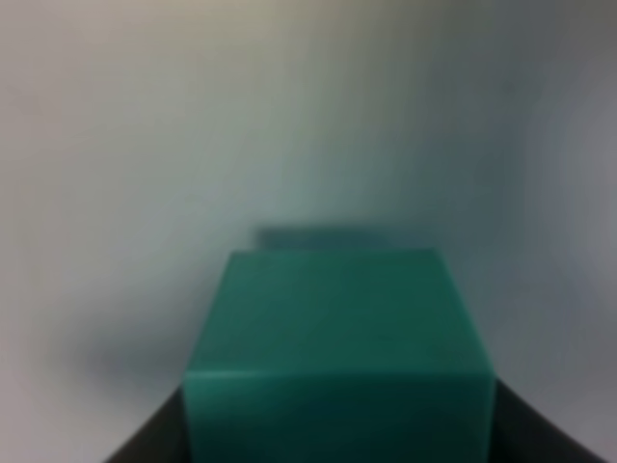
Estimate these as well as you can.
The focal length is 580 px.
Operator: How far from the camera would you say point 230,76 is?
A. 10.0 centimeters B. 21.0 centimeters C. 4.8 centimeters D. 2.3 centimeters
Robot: A. 10.0 centimeters
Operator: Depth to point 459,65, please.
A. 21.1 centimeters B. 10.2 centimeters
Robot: B. 10.2 centimeters
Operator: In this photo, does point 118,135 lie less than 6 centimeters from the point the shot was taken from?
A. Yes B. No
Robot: B. No
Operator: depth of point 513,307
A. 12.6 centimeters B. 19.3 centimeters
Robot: A. 12.6 centimeters
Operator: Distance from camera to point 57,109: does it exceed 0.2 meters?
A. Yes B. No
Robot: B. No
